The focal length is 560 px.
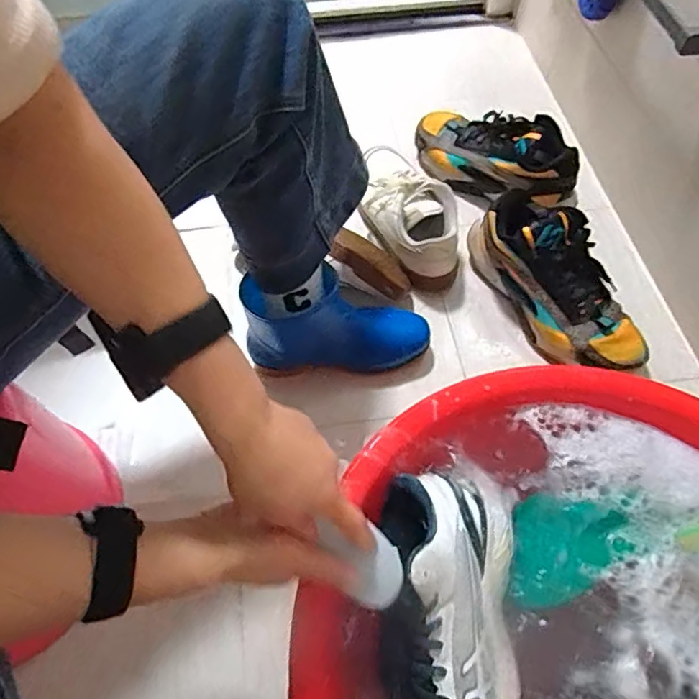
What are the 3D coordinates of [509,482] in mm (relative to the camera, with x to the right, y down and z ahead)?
(155, 128, 559)

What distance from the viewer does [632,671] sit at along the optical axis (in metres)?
0.481

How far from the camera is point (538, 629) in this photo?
505 millimetres

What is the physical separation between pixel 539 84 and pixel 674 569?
3.269 feet

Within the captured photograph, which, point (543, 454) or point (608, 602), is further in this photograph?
point (543, 454)

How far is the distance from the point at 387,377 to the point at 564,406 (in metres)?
0.242

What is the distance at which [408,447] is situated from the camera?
0.546 m

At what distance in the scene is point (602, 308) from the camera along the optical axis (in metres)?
0.749

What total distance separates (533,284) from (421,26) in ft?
2.689

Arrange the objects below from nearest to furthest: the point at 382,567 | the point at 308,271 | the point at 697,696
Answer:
the point at 382,567 < the point at 697,696 < the point at 308,271

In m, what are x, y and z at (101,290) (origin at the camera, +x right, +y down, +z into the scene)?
(-0.137, -0.032, 0.300)

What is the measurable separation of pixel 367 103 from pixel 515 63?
0.335 m

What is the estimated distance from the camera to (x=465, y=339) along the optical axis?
0.821m

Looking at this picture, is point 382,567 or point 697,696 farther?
point 697,696

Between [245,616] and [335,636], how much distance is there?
169mm

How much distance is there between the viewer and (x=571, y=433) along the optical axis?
57.3 cm

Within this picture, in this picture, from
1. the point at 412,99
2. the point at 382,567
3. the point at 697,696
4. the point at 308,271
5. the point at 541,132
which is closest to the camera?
the point at 382,567

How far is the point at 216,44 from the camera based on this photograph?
414mm

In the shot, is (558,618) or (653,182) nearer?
(558,618)

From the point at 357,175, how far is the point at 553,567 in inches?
17.83

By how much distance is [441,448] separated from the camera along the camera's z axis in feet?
1.853

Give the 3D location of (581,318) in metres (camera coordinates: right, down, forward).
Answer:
(0.301, -0.042, 0.741)

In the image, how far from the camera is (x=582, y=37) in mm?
1017
